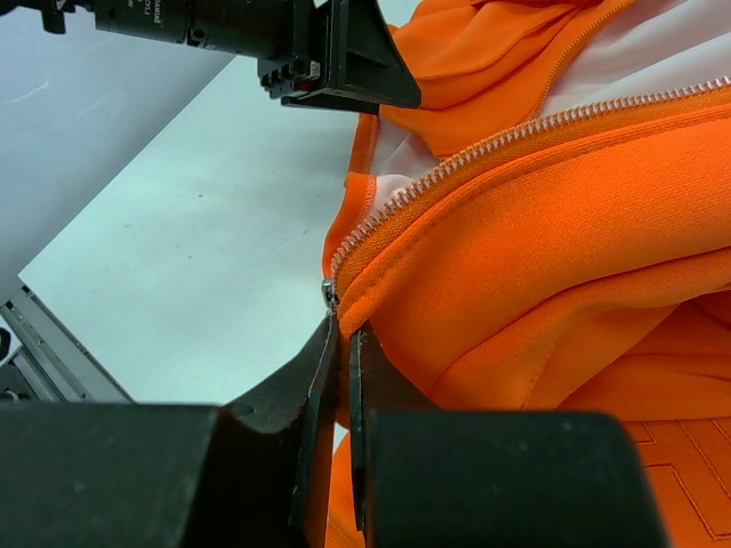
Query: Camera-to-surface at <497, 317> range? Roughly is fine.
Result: 13cm
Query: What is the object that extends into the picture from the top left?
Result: It is another black robotic gripper.
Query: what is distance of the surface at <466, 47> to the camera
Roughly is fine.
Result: 40cm
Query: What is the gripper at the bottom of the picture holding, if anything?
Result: It is holding the edge of an orange garment near the end of its zipper.
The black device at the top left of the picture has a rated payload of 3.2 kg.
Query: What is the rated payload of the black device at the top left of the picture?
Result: 3.2 kg
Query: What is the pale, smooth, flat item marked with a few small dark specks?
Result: It is a white work surface, such as a tabletop.
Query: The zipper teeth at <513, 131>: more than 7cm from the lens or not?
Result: Yes
